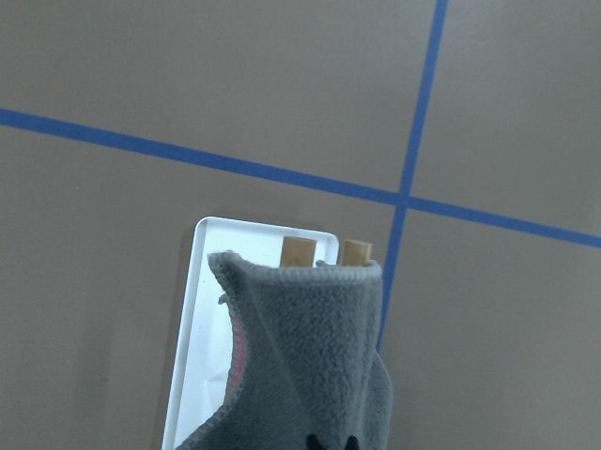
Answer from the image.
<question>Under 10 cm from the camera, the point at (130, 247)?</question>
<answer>No.</answer>
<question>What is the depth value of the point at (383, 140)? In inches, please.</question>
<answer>13 in.</answer>
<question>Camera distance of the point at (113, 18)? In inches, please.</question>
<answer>11 in.</answer>
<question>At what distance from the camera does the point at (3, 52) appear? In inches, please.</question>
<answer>10 in.</answer>
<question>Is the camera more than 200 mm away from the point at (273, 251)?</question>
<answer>Yes.</answer>
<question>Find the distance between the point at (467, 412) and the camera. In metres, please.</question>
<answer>0.39 m.</answer>
